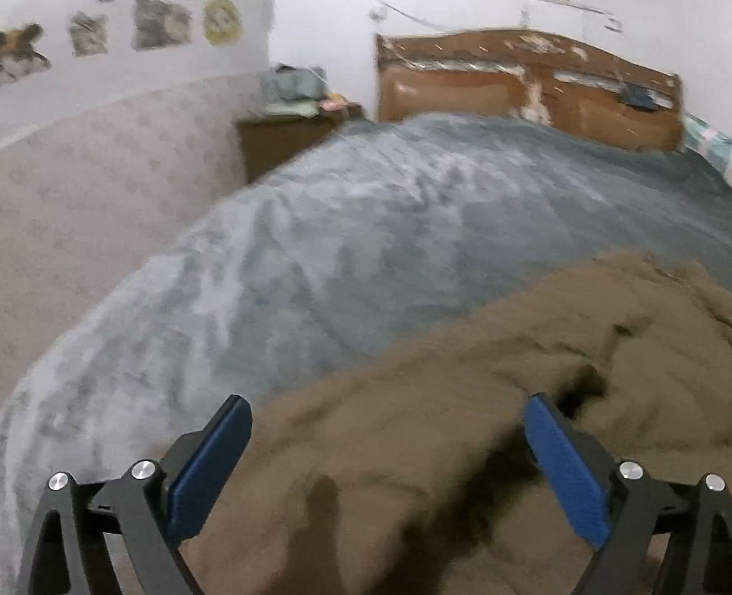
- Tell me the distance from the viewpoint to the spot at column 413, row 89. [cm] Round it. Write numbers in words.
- one hundred sixty-two centimetres
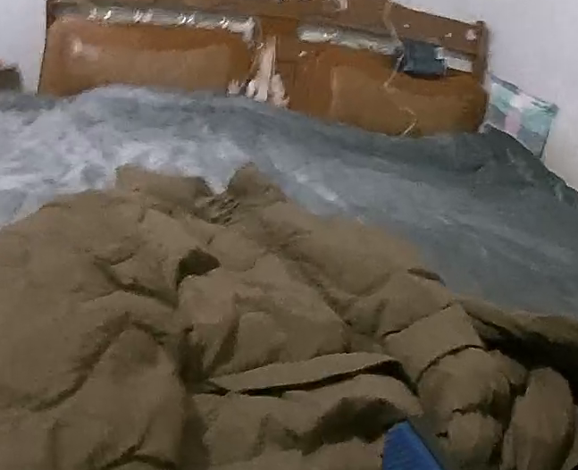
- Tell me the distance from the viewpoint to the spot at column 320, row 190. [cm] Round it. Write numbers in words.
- ninety-two centimetres
